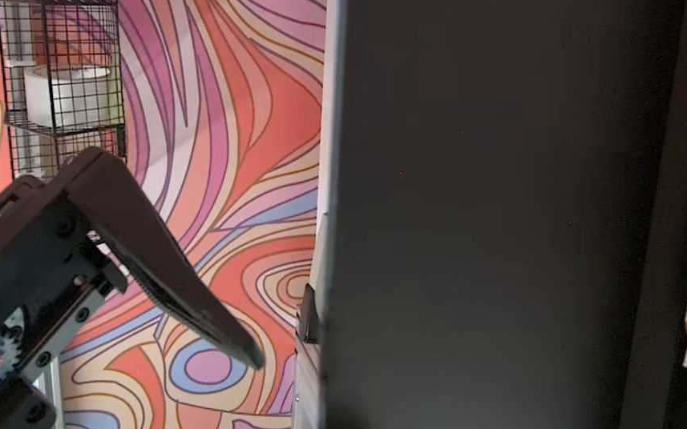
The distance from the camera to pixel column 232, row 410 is 87.9 centimetres.
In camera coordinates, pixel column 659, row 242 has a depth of 27.7 centimetres.
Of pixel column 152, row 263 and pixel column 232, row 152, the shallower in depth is pixel column 152, row 263.
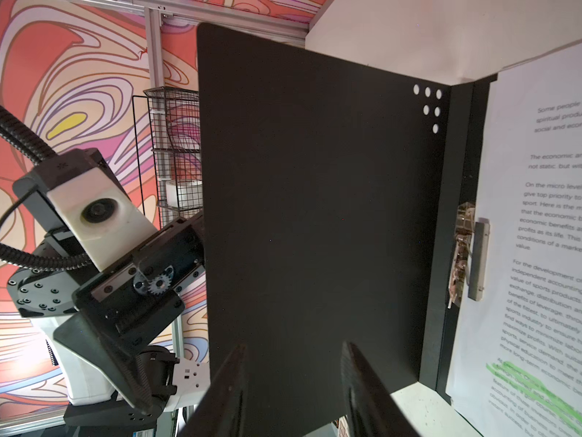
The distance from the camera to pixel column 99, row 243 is 17.9 centimetres.
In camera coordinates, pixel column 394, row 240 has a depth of 24.0 centimetres.
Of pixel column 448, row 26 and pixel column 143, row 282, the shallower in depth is pixel column 143, row 282.
